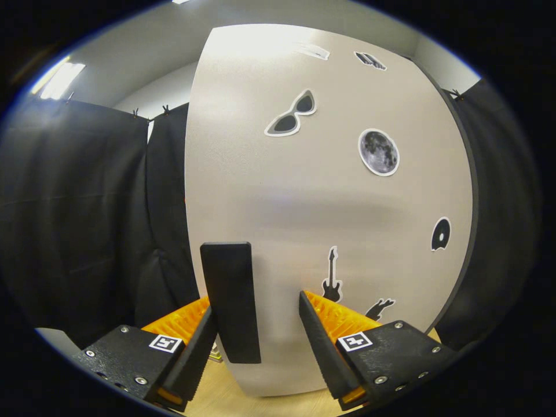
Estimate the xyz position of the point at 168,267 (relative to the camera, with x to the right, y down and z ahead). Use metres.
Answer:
(-0.530, 0.331, 0.772)

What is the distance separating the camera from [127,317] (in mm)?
582

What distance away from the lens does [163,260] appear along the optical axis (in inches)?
30.54

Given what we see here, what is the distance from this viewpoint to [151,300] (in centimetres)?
70.4

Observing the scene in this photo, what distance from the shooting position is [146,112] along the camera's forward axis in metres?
1.07

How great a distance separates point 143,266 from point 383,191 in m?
1.02

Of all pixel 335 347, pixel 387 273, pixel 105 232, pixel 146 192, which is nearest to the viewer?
pixel 335 347

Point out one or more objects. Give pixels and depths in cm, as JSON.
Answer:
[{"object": "shoe cabinet door", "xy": [325, 191], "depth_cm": 14.1}]

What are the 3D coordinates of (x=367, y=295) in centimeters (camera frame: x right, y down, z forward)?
(8.2, 8.7, 13.9)

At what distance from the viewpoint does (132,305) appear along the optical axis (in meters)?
0.65

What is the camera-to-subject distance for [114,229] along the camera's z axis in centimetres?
65.1

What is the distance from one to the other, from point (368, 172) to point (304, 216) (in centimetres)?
6.7

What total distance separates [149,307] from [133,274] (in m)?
0.22

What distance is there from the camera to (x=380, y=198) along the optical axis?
138mm

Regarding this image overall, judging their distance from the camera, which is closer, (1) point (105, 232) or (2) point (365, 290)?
(2) point (365, 290)

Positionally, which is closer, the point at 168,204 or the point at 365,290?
the point at 365,290

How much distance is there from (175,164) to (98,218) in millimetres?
491

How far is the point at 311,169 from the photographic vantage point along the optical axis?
0.461 ft
